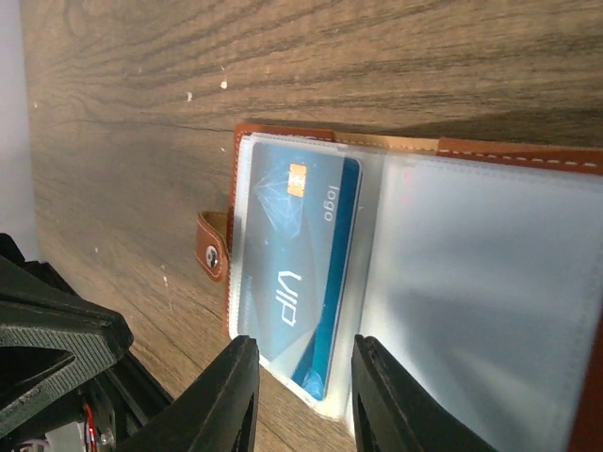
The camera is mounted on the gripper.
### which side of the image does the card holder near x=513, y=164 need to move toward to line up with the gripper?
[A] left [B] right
[A] left

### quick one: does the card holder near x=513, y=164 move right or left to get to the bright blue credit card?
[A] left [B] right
[A] left

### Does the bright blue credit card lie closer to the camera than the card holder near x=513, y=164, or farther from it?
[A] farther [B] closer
[A] farther

